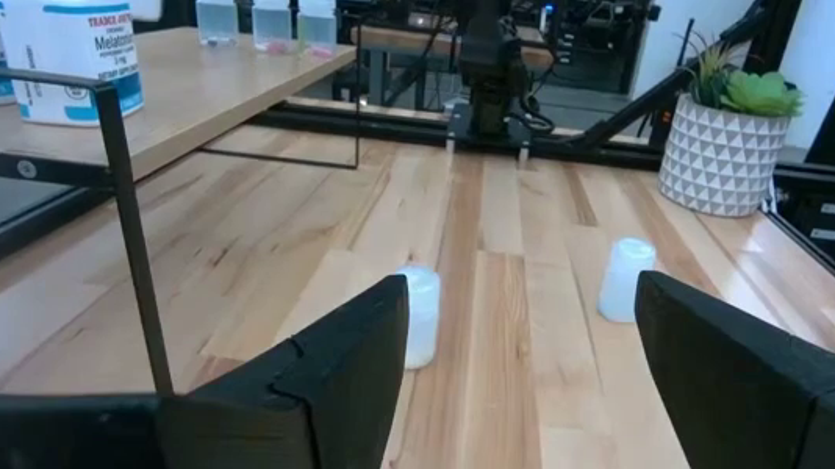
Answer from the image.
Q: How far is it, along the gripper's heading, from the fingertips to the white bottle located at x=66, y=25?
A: roughly 5.7 inches
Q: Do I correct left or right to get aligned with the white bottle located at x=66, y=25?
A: left
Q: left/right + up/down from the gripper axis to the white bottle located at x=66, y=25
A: left 7.7 inches; up 2.2 inches
